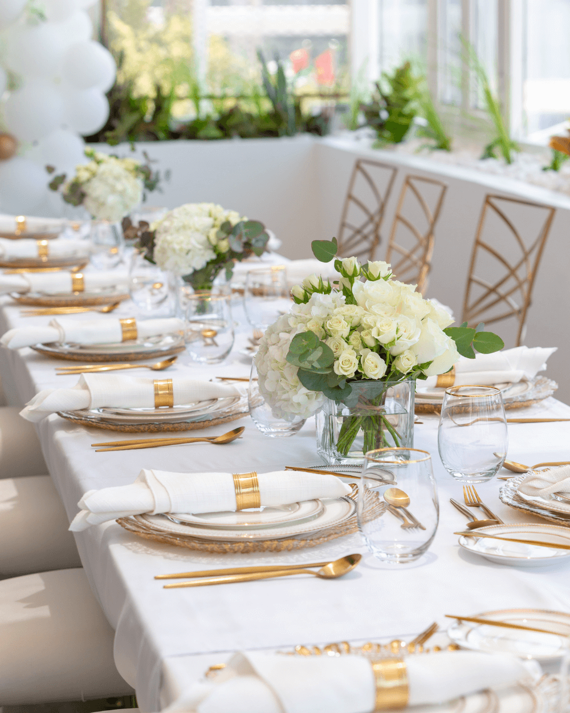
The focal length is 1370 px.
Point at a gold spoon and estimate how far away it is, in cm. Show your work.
Position in the image: (321, 573)
Edges: (164, 587), (358, 563)
Size in the image = √((358 - 164)² + (587 - 563)²) = 195 px
Real size ≈ 22.2 cm
Distance from the camera = focal length · real size / size in the image = 1370 · 22.2 / 195 = 156.0 cm
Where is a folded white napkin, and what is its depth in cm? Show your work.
Position in the image: (197, 493)
Edges: (77, 504), (347, 485)
Size in the image = √((347 - 77)² + (504 - 485)²) = 271 px
Real size ≈ 32.9 cm
Distance from the camera = focal length · real size / size in the image = 1370 · 32.9 / 271 = 166.3 cm
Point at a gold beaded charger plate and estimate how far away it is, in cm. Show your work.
Position in the image: (249, 543)
Edges: (121, 526), (384, 509)
Size in the image = √((384 - 121)² + (526 - 509)²) = 264 px
Real size ≈ 31.0 cm
Distance from the camera = focal length · real size / size in the image = 1370 · 31.0 / 264 = 160.9 cm
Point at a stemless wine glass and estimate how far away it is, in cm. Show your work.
Position in the image: (402, 507)
Edges: (397, 448), (398, 562)
Size in the image = √((398 - 397)² + (562 - 448)²) = 114 px
Real size ≈ 12.7 cm
Distance from the camera = focal length · real size / size in the image = 1370 · 12.7 / 114 = 152.6 cm
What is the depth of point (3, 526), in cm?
236.0
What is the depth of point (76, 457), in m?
1.953
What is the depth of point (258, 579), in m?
1.554
